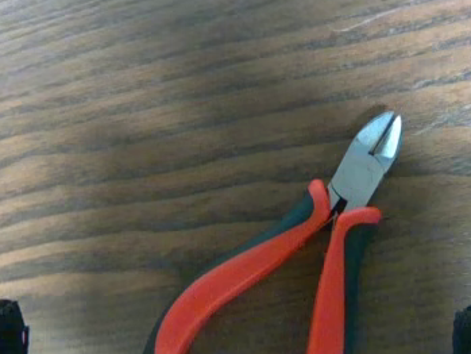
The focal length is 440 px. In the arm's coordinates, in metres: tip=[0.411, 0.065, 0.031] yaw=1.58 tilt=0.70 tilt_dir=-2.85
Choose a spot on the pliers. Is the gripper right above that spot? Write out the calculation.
Pliers: at (335, 204)
Where the gripper would land: (268, 310)
Offset right in the image ≈ 0.021 m
Offset up in the image ≈ 0.032 m
Image right, in the arm's axes = (cos(yaw), sin(yaw)) = (cos(1.58), sin(1.58)) = (-0.009, 1.000)
Image up, in the arm's axes = (-sin(yaw), cos(yaw)) = (-1.000, -0.009)
Move = offset right × image right + offset up × image up = 0.021 × (-0.009, 1.000) + 0.032 × (-1.000, -0.009) = (-0.032, 0.021) m
Goal = tip + move = (0.411, 0.065) + (-0.032, 0.021) = (0.379, 0.086) m
Distance to move = √((-0.032)² + 0.021²) = 0.038 m
Lined up (within 0.02 m)? 0.038 ≥ 0.02, so no
